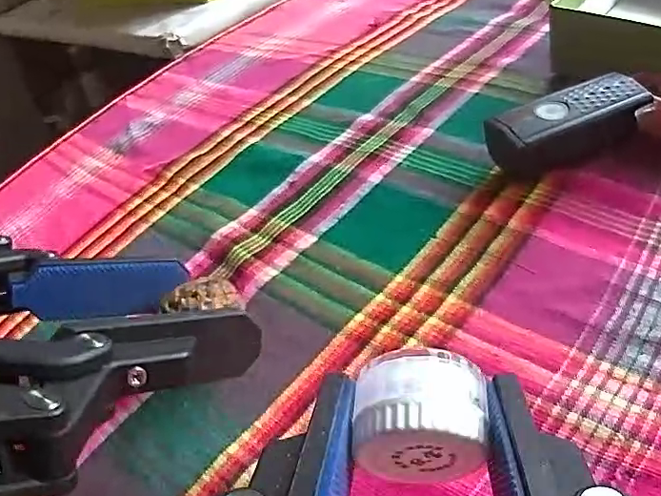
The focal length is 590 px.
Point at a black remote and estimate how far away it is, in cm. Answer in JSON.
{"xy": [542, 135], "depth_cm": 20.3}
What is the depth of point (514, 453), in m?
0.09
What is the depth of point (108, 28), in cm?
49.4
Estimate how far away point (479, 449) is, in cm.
10.2
